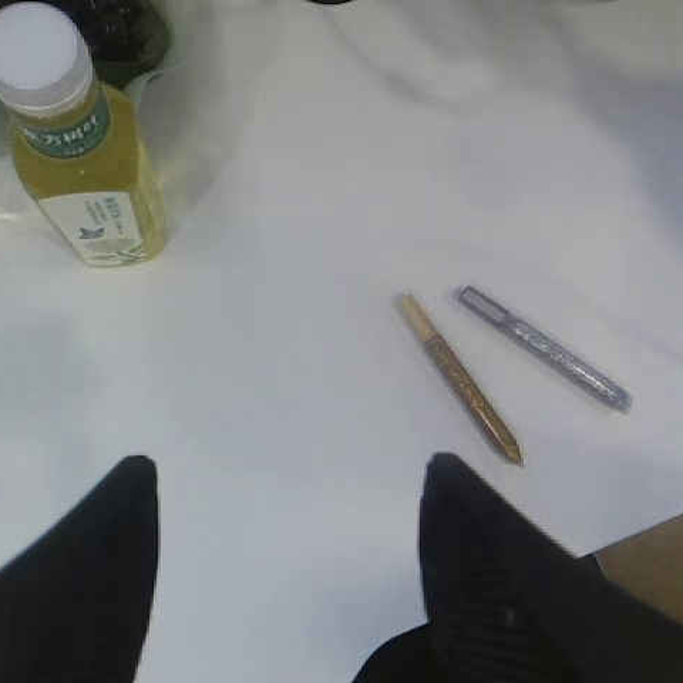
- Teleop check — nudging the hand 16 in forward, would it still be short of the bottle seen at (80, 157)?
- no
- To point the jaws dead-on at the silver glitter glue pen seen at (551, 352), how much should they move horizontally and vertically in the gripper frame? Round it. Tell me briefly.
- The gripper should go 7 in right and 4 in down.
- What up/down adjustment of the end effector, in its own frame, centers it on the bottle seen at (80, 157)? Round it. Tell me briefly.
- Go 1 in up.
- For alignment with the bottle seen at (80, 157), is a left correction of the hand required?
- yes
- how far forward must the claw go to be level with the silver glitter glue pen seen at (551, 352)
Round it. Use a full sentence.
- Projected onto the approach axis, the distance from the fingertips to the silver glitter glue pen seen at (551, 352) comes to 13 in.
